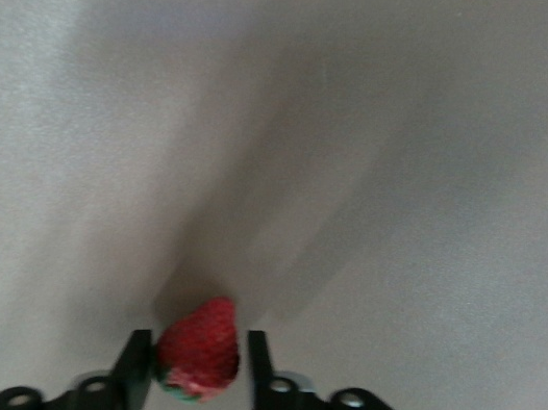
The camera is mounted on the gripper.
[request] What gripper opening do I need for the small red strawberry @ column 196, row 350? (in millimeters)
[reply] 30mm
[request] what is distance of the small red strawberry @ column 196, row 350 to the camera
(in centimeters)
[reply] 14cm
